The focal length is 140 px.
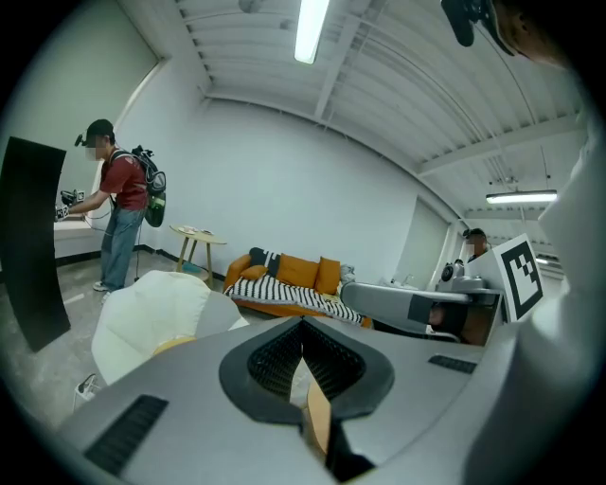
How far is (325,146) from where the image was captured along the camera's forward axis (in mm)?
1869

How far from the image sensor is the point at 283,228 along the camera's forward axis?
75.90 inches

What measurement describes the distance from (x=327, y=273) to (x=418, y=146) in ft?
7.632

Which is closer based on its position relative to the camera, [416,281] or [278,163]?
[278,163]

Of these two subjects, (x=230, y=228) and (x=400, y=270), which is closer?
(x=230, y=228)

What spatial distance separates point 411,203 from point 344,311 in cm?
215.2

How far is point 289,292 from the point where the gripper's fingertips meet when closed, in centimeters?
146.4

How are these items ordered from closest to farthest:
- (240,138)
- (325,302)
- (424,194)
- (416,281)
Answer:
1. (325,302)
2. (240,138)
3. (424,194)
4. (416,281)

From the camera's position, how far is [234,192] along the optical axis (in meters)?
1.813

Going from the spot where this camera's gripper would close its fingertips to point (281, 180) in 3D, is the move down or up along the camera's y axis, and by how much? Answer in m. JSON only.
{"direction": "up", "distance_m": 0.919}

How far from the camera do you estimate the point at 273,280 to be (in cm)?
165.4

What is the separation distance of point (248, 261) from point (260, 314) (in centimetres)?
62.9

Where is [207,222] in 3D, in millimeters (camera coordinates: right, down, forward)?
(-1326, -297, 1807)

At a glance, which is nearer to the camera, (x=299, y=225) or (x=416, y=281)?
(x=299, y=225)

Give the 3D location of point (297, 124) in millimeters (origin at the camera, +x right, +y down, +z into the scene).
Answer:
(-51, -1798, 1794)

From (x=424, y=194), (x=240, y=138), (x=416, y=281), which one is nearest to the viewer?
(x=240, y=138)

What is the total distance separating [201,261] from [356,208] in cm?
242.6

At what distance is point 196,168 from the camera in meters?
1.695

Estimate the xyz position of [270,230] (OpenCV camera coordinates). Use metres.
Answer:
(-0.421, -0.168, 1.913)

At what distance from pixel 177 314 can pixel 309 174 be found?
2.048 meters

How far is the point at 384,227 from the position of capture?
207.2 cm

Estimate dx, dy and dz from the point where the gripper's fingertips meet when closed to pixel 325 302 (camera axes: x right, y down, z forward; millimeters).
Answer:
(262, 619, 1410)

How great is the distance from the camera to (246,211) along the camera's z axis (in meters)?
1.858

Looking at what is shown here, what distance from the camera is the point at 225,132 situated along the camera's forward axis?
5.540ft

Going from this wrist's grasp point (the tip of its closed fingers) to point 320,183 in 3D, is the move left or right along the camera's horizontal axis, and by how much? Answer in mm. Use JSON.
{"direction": "right", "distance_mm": 266}

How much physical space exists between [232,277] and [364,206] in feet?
6.454

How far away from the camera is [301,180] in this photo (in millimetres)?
1890
